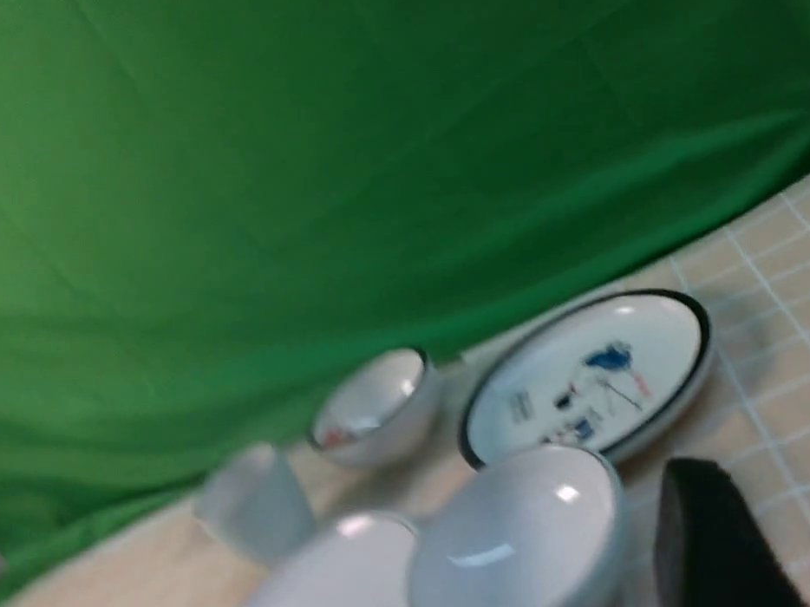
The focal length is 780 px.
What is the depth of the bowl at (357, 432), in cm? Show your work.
Real span ≈ 10.3 cm
Edges: (327, 458), (437, 370)
Span in pixels = √((437 − 327)² + (458 − 370)²) = 141 px
Distance from the camera = focal length × real span ÷ span in pixels = 780 × 10.3 ÷ 141 = 57.0 cm
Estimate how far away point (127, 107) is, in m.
0.654
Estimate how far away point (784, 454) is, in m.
0.409
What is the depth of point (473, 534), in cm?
45.2
